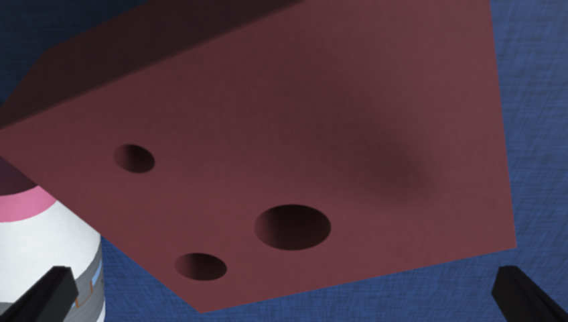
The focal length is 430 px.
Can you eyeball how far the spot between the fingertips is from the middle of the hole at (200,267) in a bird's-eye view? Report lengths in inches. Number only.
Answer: 2
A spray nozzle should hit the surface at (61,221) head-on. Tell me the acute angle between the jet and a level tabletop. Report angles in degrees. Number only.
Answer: 18
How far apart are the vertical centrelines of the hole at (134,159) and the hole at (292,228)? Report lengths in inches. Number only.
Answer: 2
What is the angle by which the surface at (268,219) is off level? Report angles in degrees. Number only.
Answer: 90
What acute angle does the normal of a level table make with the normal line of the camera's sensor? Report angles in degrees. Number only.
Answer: 45
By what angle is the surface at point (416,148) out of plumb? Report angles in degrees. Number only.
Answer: 90
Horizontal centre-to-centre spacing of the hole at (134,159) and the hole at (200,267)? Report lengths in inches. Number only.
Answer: 2
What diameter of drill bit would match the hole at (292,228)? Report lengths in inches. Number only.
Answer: 1
